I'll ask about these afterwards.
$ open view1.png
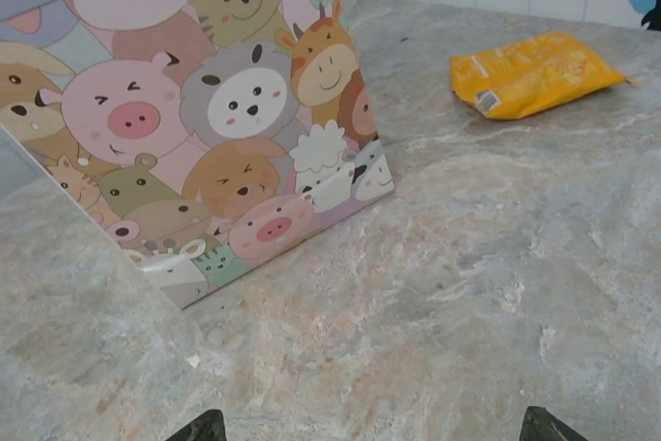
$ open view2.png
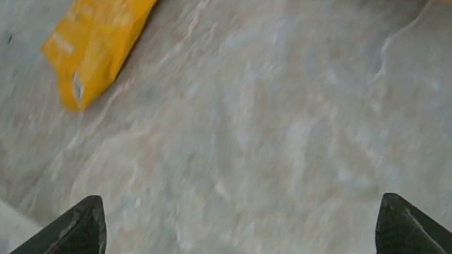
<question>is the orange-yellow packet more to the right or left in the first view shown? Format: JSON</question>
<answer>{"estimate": "right"}</answer>
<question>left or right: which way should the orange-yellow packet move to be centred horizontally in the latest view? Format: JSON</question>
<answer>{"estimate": "right"}</answer>
